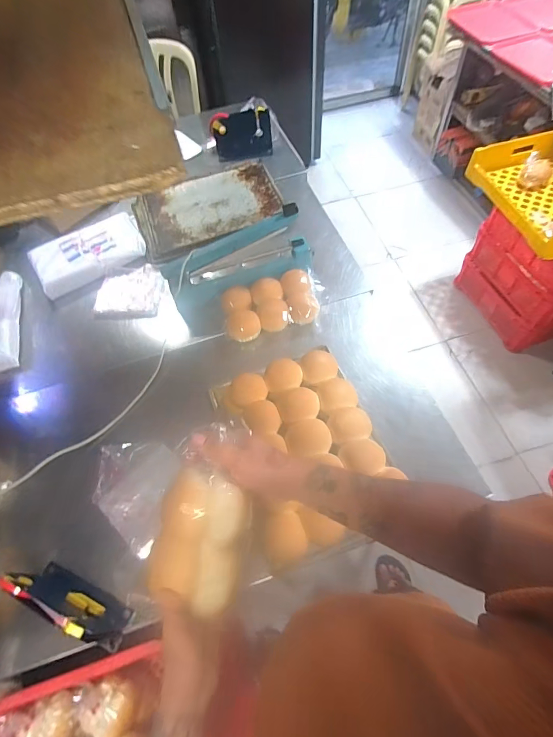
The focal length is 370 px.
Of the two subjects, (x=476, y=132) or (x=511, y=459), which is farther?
(x=476, y=132)

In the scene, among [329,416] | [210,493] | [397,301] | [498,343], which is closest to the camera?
[210,493]

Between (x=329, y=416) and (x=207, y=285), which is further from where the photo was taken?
(x=207, y=285)

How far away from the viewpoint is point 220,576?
1.322 ft

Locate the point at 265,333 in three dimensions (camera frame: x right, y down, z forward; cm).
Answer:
(-3.0, -9.7, 101.4)

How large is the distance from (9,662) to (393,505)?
1070mm

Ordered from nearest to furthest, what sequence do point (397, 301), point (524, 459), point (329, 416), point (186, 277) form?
point (329, 416) < point (186, 277) < point (524, 459) < point (397, 301)

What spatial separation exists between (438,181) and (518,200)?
1.073 meters

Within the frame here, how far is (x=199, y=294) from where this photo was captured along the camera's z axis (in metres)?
1.049

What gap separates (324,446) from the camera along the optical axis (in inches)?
30.55

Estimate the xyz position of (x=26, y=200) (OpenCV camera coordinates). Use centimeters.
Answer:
(-12.7, -8.5, 18.8)

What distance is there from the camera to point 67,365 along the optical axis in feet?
3.480

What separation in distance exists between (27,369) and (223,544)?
35.70 inches

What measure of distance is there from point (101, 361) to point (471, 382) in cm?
153.4

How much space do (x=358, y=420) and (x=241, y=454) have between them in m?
0.413

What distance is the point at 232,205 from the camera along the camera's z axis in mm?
1271

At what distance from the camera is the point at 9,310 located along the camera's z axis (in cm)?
105.0

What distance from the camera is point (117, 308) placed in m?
1.073

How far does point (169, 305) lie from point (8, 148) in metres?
0.954

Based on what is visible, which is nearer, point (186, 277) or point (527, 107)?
point (186, 277)

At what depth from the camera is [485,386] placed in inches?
64.76

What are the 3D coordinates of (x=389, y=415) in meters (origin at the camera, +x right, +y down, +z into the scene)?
(0.274, 0.115, 0.899)

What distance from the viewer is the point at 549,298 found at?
1.476 meters
